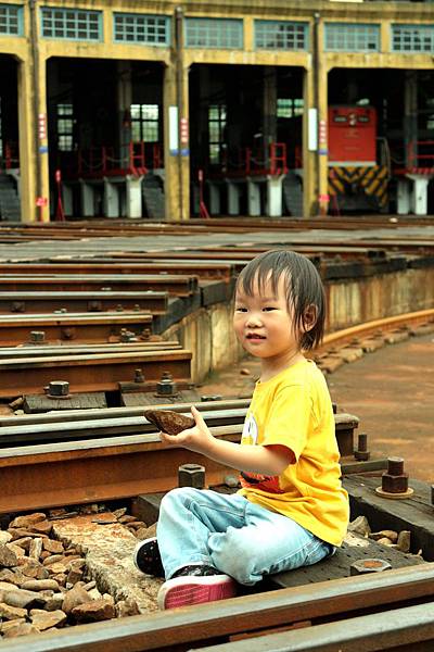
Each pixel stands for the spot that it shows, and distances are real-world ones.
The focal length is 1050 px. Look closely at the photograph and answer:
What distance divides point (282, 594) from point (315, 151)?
1352 inches

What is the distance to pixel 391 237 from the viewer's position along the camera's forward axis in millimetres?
18297

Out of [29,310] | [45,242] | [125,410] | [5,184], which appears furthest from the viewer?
[5,184]

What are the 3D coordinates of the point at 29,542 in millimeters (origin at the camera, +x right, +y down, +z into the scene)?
(-664, 768, 3742)

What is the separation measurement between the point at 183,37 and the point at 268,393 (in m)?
32.6

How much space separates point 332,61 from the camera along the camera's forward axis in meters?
36.1

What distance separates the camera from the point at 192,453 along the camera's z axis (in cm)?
438

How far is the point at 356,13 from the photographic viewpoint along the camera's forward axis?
3606 cm

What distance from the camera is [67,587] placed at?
3361mm

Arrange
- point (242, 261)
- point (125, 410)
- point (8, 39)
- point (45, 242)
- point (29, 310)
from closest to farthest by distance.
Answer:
point (125, 410) < point (29, 310) < point (242, 261) < point (45, 242) < point (8, 39)

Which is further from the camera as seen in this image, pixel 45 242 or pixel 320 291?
pixel 45 242

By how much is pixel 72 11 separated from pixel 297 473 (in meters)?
31.5

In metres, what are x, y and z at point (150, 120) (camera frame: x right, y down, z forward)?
(-2.74, -8.43, 43.22)

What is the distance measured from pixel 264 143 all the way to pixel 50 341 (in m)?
33.0

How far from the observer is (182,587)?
2.93 metres

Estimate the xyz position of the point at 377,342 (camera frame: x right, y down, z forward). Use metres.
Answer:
(1.67, 0.18, 11.01)

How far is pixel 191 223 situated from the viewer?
2817 cm

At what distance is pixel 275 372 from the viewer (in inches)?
123

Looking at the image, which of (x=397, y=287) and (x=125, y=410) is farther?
(x=397, y=287)

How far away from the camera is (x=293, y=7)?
35438 millimetres

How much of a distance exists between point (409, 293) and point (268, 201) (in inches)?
933

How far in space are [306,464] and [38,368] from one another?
10.1 feet
